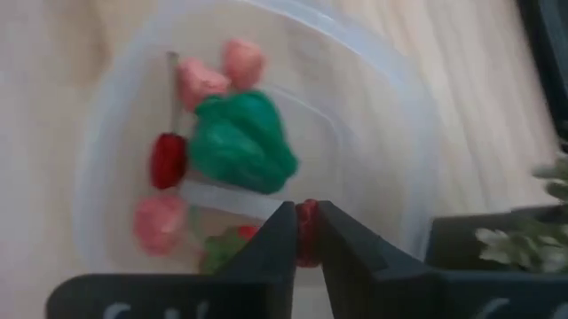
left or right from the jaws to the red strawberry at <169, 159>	left
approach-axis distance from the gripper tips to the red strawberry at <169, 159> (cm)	4.0
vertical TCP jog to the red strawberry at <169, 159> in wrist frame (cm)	0.6 up
